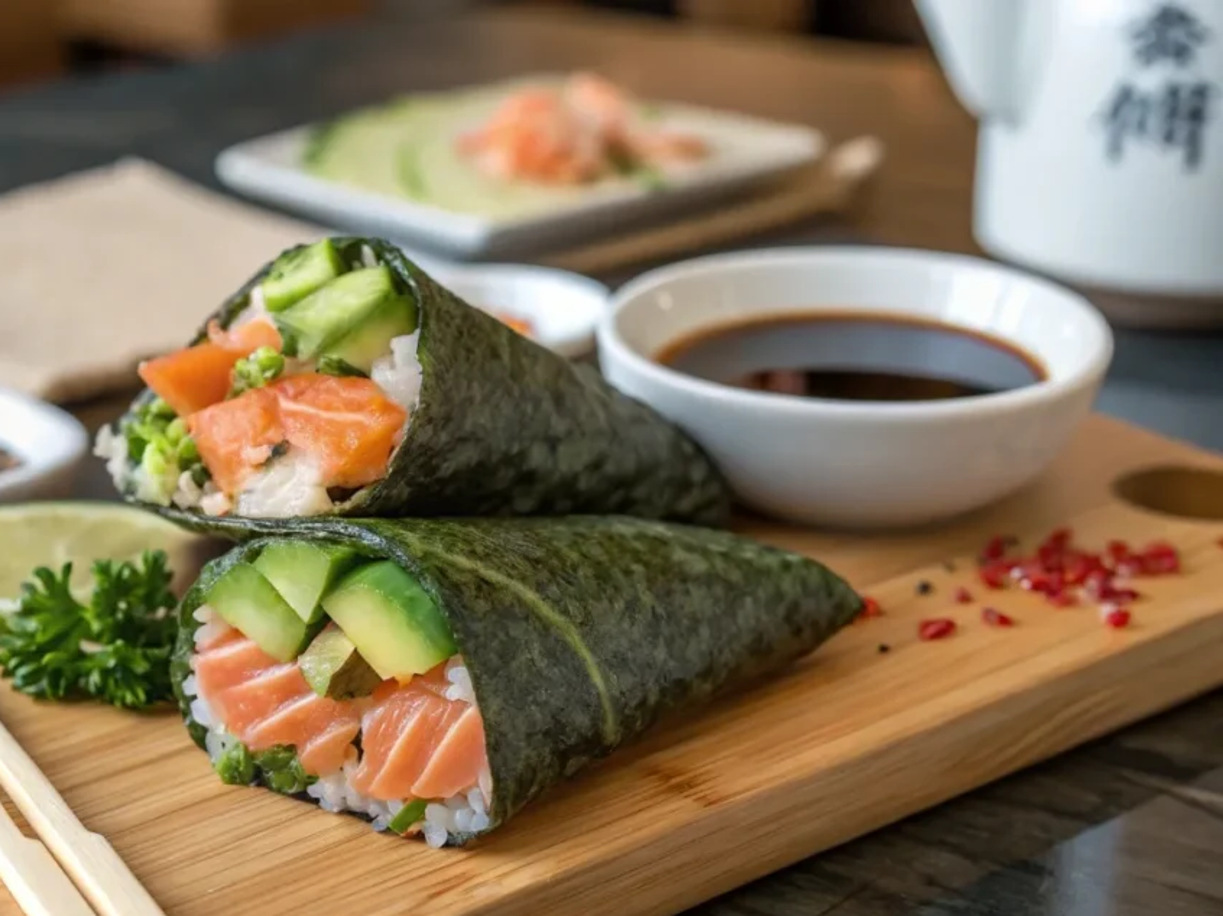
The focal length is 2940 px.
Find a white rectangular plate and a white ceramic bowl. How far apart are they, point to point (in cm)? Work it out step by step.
White rectangular plate: at (535, 230), depth ≈ 74.6 cm
White ceramic bowl: at (865, 434), depth ≈ 53.9 cm
Difference across the image ≈ 8.0 cm
Depth difference = 74.6 - 53.9 = 20.7 cm
Distance = sqrt(difference across the image^2 + depth difference^2) = sqrt(8.0^2 + 20.7^2) = 22.2 cm
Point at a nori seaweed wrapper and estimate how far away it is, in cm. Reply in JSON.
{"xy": [581, 623], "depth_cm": 47.6}
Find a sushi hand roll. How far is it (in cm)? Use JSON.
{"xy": [474, 653], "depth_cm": 45.9}
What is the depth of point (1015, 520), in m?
0.573
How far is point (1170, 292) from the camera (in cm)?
68.5
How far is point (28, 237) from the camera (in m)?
0.757
